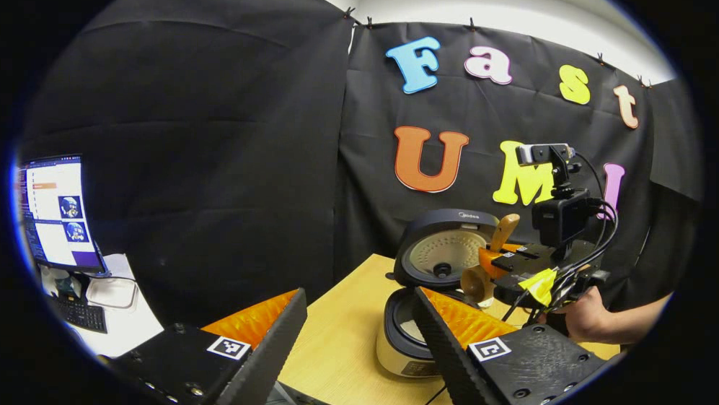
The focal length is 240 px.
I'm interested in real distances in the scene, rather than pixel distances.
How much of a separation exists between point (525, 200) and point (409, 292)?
2.316 feet

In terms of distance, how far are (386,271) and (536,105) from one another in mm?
1030

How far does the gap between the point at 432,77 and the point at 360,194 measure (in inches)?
28.11

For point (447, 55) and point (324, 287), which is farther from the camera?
point (324, 287)

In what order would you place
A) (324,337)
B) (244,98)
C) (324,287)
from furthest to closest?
(324,287) → (244,98) → (324,337)

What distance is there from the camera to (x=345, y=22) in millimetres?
817

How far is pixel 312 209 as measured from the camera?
997mm

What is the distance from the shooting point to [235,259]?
0.745 metres

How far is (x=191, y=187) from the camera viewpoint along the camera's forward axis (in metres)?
0.574

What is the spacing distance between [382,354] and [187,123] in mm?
815

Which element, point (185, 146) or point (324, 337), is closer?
point (324, 337)

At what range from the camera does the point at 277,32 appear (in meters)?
0.595

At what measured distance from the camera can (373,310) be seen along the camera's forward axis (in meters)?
0.588

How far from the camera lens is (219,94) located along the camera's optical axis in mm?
547

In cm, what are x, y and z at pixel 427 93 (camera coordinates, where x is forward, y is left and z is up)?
(90.0, -30.2, 55.6)

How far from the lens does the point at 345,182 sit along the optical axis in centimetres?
108.7

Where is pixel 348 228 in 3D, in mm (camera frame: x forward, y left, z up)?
(1123, 53, -145)
